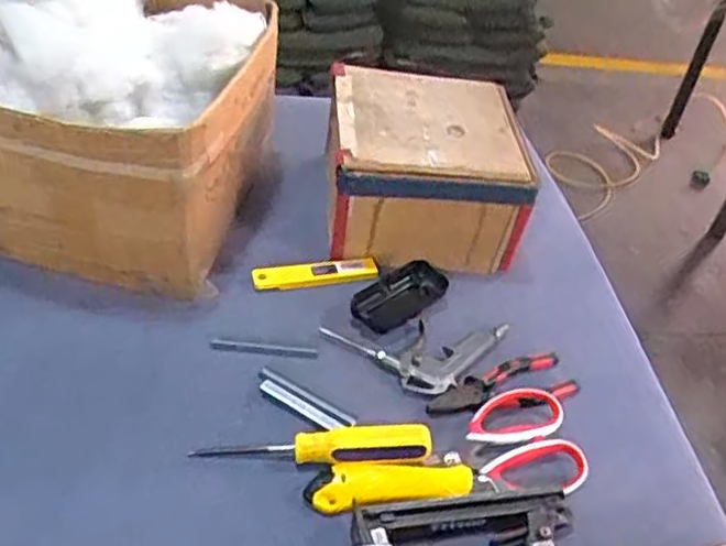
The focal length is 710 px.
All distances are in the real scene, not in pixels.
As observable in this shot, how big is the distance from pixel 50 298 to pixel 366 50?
1.356m

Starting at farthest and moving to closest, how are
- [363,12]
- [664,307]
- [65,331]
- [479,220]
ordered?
[664,307] → [363,12] → [479,220] → [65,331]

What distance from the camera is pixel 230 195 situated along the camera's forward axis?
0.717 metres

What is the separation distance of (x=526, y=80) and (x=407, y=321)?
1.525 meters

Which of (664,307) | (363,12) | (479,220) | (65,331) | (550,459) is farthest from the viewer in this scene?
(664,307)

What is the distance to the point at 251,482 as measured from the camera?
585 mm

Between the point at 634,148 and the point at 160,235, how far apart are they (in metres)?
2.096

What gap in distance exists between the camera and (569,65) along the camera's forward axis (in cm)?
246.8

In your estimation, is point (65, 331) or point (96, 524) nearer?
point (96, 524)

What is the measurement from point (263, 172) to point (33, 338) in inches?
11.64

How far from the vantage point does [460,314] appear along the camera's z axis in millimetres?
743

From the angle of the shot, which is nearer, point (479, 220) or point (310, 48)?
point (479, 220)

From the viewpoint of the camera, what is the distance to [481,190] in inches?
28.94

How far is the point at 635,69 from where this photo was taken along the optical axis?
2591mm

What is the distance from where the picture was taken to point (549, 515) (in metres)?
0.575

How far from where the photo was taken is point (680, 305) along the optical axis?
1.975m

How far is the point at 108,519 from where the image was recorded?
0.559 metres

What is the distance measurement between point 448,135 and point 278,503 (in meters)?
0.422

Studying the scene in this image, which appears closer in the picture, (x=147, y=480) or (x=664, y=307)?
(x=147, y=480)

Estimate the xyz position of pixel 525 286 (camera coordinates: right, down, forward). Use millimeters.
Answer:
(175, 15, 773)

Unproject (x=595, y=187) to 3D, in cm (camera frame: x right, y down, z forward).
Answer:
(75.9, -27.8, 233.3)

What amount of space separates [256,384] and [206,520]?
5.31 inches

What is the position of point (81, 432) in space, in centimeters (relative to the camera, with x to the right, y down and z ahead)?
(-24.5, 13.9, 62.4)
